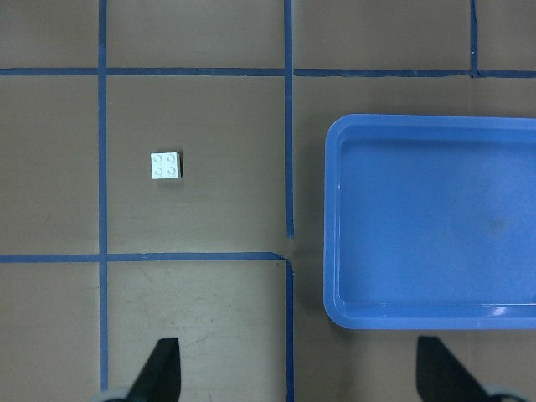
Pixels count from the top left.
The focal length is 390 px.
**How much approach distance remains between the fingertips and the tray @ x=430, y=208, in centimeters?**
35.5 cm ahead.

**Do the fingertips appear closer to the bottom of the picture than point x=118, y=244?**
Yes.

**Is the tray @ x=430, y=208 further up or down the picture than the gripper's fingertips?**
The tray @ x=430, y=208 is further up in the picture.

